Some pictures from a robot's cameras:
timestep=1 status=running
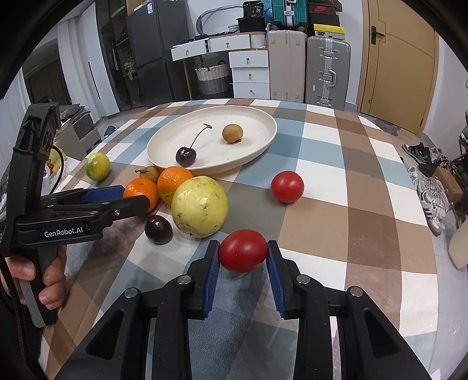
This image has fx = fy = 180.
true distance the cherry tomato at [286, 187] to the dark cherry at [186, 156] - 15.4 cm.
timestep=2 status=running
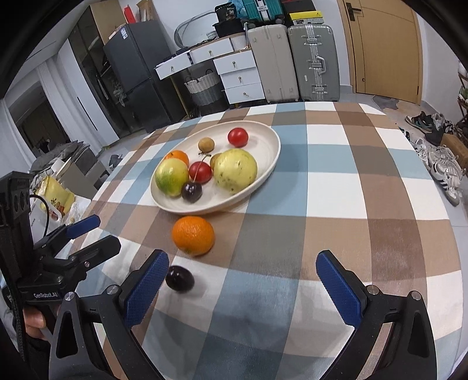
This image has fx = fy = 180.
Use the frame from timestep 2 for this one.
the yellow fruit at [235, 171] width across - 5.7 cm.
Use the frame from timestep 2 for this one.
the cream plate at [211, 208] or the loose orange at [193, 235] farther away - The cream plate.
